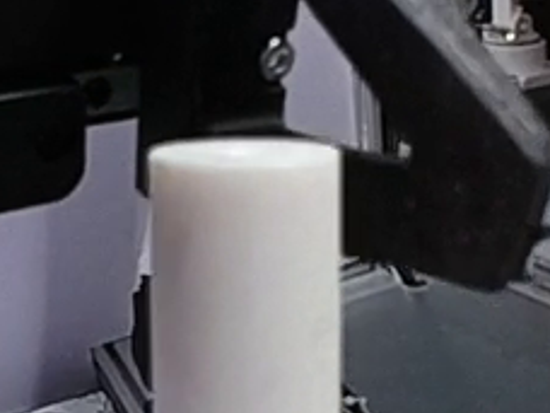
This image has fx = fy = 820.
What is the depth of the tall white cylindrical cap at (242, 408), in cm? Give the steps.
True span ≈ 1.4 cm
Edge pixels: (155, 408), (338, 408)
Apparent span = 338 − 155 = 183 px
Distance from the camera = focal length × true span / apparent span = 820 × 1.4 / 183 = 6.3 cm
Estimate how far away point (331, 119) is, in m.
0.745
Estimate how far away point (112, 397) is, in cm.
64.3
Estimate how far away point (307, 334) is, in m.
0.059
